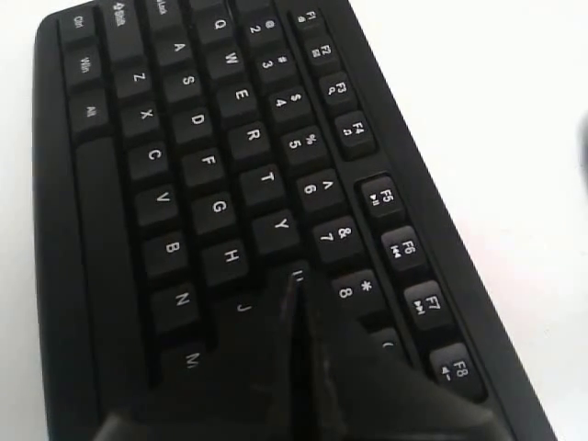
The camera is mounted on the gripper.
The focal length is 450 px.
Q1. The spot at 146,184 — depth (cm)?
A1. 16.6

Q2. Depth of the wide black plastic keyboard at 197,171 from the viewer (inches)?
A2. 6.5

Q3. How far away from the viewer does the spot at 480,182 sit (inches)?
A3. 7.1

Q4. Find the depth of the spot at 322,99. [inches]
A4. 6.8

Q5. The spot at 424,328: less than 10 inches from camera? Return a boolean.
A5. True

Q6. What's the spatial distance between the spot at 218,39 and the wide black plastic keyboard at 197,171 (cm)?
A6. 6.0

